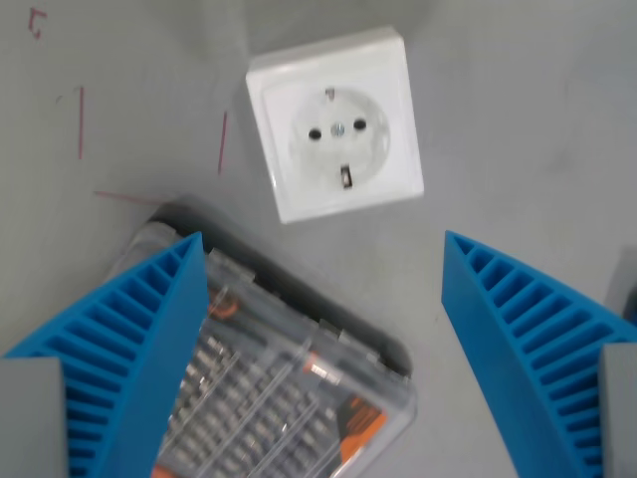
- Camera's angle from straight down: 23°
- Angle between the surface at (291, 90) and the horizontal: 2°
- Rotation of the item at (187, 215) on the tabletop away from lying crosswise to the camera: 35°
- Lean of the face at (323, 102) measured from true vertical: 45°
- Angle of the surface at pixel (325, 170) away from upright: 32°
